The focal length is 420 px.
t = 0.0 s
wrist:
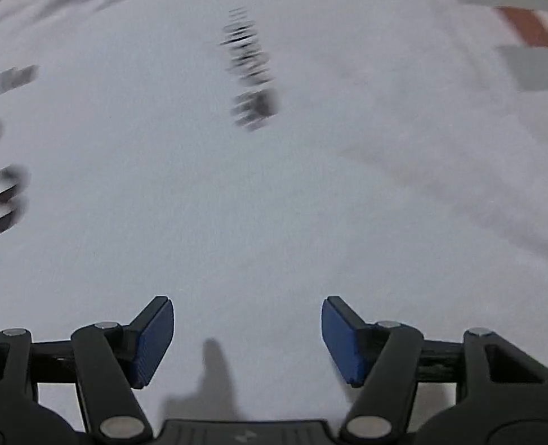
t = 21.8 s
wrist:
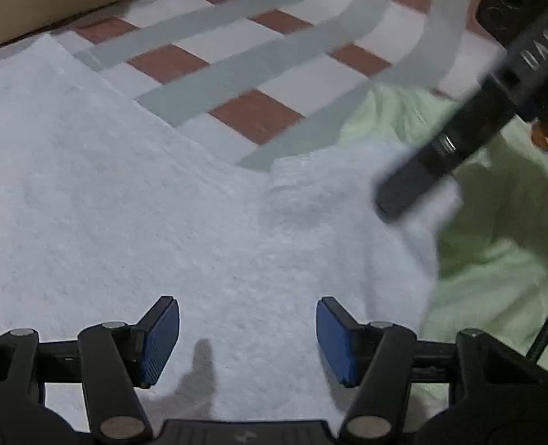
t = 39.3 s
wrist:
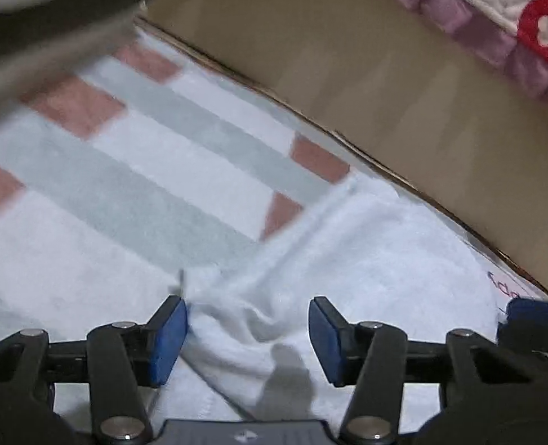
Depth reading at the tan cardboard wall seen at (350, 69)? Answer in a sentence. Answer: From the viewpoint of this photo, the tan cardboard wall seen at (350, 69) is 17.7 in away.
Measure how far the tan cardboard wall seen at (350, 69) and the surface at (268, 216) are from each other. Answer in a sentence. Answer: From the tan cardboard wall seen at (350, 69) to the surface at (268, 216) it is 9.4 in.
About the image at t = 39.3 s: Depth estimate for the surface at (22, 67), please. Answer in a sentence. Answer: Seen from the camera, the surface at (22, 67) lies at a depth of 7.9 in.
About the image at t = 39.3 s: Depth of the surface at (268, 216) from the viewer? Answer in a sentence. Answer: The estimated depth of the surface at (268, 216) from the camera is 12.0 in.
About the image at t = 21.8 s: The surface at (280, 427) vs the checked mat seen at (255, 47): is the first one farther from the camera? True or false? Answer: False.
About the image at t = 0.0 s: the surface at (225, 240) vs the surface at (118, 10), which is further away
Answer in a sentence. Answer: Between the surface at (118, 10) and the surface at (225, 240), the one that lies farther from the camera is the surface at (118, 10).
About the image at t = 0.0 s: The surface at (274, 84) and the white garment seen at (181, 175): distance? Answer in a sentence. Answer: As the crow flies, the surface at (274, 84) to the white garment seen at (181, 175) is 4.1 in.
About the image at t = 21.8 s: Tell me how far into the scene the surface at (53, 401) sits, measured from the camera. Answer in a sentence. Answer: The depth of the surface at (53, 401) is 7.5 in.
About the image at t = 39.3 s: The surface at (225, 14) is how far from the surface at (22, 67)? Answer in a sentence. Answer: The surface at (22, 67) and the surface at (225, 14) are 11.9 in apart.
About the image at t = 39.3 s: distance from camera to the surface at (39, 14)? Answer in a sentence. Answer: By my estimate, the surface at (39, 14) is 8.0 in from the camera.
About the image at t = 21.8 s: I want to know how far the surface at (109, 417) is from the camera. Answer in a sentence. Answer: The surface at (109, 417) has a depth from the camera of 2.5 in.
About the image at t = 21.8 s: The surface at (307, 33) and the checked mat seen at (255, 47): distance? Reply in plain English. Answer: Straight-line distance, the surface at (307, 33) to the checked mat seen at (255, 47): 3.8 in.
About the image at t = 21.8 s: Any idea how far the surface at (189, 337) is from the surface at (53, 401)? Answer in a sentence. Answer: The vector from the surface at (189, 337) to the surface at (53, 401) has a length of 3.5 in.
